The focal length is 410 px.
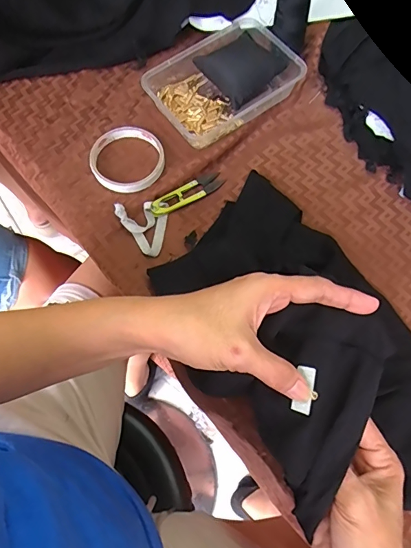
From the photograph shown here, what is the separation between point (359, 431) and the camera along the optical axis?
280 mm

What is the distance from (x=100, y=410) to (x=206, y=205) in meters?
0.292

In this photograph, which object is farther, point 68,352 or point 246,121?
point 246,121

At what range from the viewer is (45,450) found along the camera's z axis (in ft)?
1.360

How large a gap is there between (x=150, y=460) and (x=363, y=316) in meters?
0.388

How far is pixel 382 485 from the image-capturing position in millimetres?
286

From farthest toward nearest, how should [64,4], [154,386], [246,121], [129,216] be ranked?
[154,386]
[64,4]
[246,121]
[129,216]

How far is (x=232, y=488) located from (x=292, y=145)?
793 mm

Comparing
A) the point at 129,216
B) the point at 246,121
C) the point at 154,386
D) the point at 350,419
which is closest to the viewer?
the point at 350,419

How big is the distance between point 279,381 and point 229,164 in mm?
308

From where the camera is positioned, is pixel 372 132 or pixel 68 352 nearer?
pixel 68 352

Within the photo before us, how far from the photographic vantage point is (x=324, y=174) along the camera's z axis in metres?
0.493

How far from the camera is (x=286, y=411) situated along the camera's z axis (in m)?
0.289

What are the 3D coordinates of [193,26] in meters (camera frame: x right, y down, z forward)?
(-0.016, -0.323, 0.529)

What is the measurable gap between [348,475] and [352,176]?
341mm

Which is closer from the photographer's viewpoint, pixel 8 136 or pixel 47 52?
pixel 8 136

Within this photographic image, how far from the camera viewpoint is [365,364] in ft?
0.946

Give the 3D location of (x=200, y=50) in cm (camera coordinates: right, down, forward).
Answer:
(-0.6, -28.2, 51.2)

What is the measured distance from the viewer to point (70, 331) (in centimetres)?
28.0

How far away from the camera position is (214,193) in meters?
0.482

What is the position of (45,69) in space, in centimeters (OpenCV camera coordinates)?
(-20.8, -26.6, 52.8)

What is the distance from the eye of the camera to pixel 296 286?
28.1 centimetres

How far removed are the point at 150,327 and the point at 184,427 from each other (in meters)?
0.811
